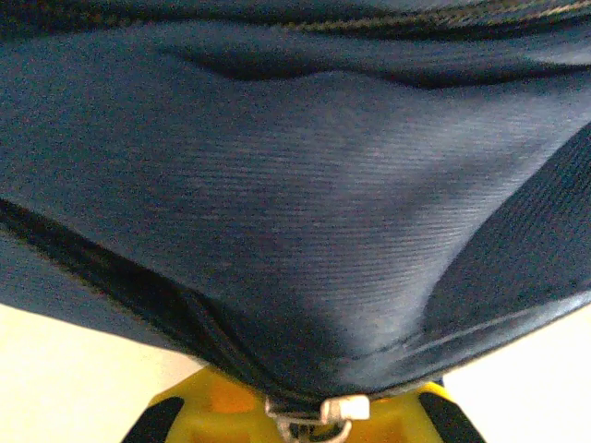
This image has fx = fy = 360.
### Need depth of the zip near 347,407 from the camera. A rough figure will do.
6 cm

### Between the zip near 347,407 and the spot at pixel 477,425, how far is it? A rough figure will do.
11 cm

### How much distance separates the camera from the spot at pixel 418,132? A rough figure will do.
6 cm

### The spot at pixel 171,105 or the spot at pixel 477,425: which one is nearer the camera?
The spot at pixel 171,105

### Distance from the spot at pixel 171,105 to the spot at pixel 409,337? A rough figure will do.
6 cm

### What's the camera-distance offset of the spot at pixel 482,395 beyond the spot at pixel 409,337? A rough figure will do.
8 cm

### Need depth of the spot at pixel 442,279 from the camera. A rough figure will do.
7 cm

